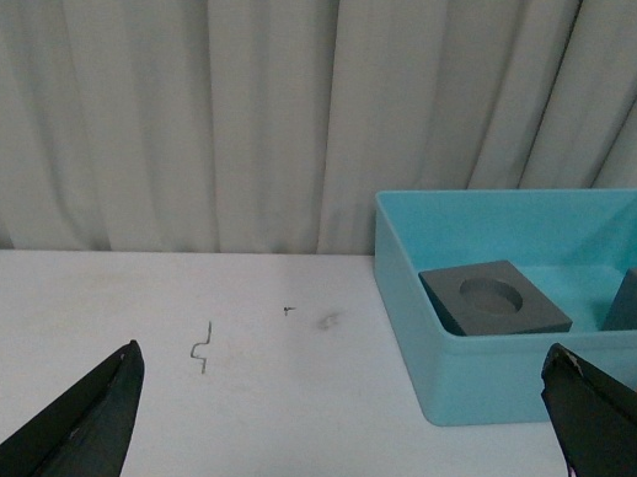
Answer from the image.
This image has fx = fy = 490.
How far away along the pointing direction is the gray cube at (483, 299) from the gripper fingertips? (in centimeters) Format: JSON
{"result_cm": 26.6}
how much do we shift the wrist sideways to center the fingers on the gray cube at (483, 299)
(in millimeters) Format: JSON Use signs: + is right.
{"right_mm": 161}
